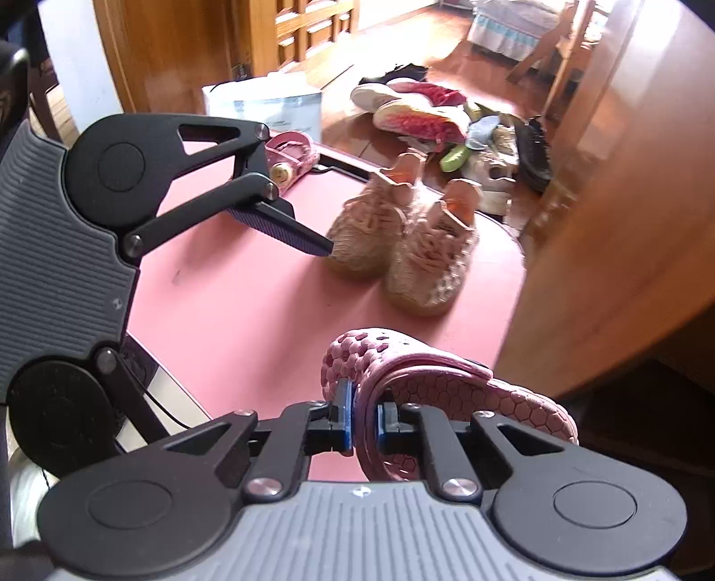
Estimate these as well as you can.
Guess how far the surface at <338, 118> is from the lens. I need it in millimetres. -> Maybe 940 mm.
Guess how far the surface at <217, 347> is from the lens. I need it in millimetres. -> Maybe 284 mm.
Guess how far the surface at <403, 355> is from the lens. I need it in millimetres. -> Maybe 123 mm.
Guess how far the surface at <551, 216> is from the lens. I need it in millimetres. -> Maybe 550 mm.
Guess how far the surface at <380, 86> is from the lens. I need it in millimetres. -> Maybe 889 mm.
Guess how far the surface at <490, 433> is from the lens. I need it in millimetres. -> Maybe 75 mm.
